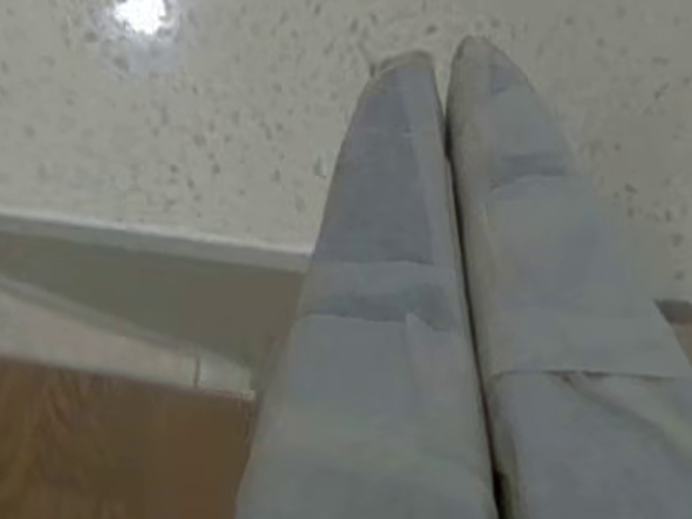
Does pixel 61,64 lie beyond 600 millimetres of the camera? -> no
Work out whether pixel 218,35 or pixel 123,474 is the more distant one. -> pixel 123,474
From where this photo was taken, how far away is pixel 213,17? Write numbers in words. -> three hundred forty-eight millimetres
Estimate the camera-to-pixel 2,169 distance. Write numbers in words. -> three hundred fifty-one millimetres
